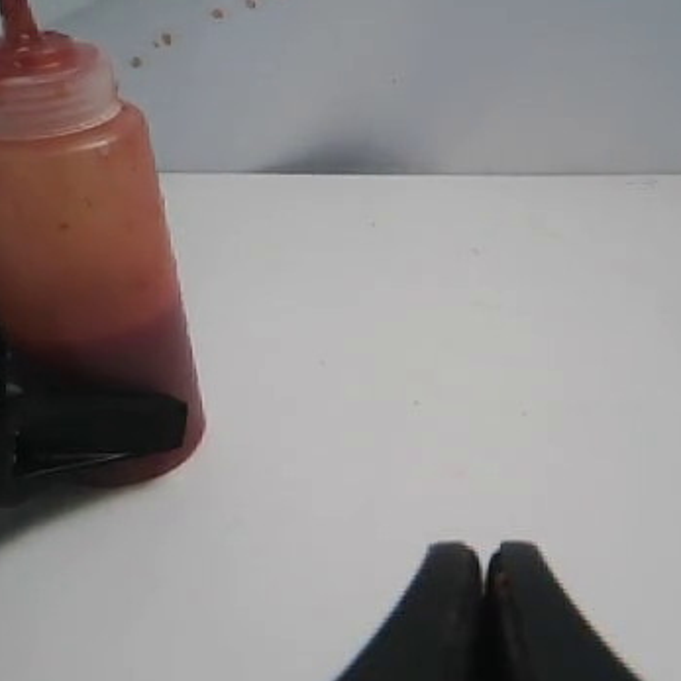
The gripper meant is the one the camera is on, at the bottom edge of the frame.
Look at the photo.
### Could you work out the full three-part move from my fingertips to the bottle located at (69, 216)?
left: 14.7 centimetres, up: 0.8 centimetres, forward: 26.4 centimetres

